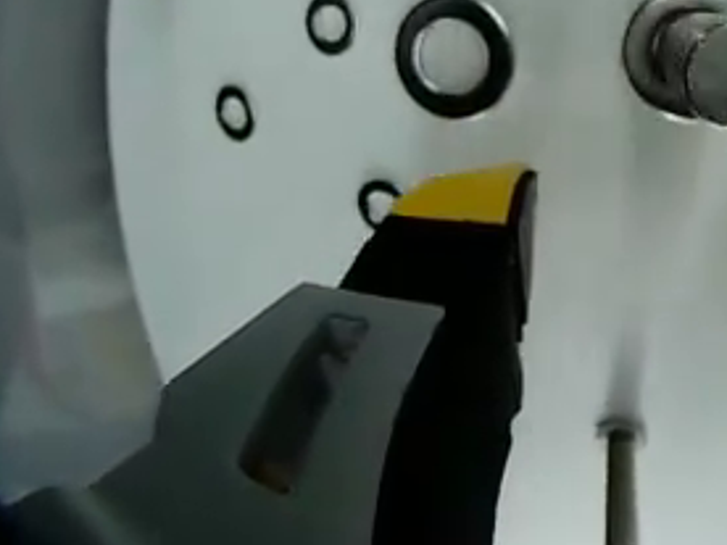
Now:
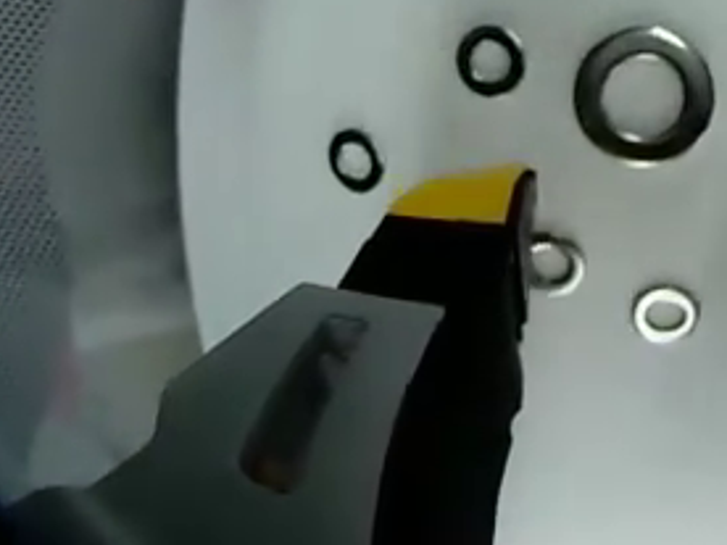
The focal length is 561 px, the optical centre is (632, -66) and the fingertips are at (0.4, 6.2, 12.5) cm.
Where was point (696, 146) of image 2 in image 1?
[501, 104]
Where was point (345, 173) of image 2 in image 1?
[228, 124]
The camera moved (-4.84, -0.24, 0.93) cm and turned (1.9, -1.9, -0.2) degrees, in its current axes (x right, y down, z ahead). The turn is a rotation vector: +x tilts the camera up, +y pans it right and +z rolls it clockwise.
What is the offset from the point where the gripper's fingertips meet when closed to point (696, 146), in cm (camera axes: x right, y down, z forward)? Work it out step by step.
In image 1: (501, 104)
Lens distortion: small
Without the rotation = (501, 104) rotated by (-1.9, 1.9, 0.2) degrees = (519, 123)
Shift in x = 519 - 696 = -177 px
Pixels from centre = 519 - 632 = -113 px
Depth = (focal length × move right - pixels from centre × move ahead) / shift = (561 × (-4.84) - (-113) × 0.93) / (-177) = (-2715.24 - (-105.09)) / (-177) = -2610.15 / (-177) = 14.7 cm
Right of the camera ≈ 1.8 cm
Down from the camera ≈ 5.9 cm
Offset = (right, down, depth) - fingertips = (1.8, 5.9, 14.7) - (0.4, 6.2, 12.5) = (1.4, -0.3, 2.2) cm
Between the fingers? no
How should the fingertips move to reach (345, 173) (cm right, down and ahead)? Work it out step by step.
In image 1: (228, 124)
Lens distortion: too large to triangulate
Depth ≈ 14.1 cm
Right of the camera ≈ -8.6 cm
Down from the camera ≈ 7.2 cm
Offset = (right, down, depth) - fingertips = (-8.6, 7.2, 14.1) - (0.4, 6.2, 12.5) = (-9.0, 1.0, 1.6) cm
Between the fingers? no
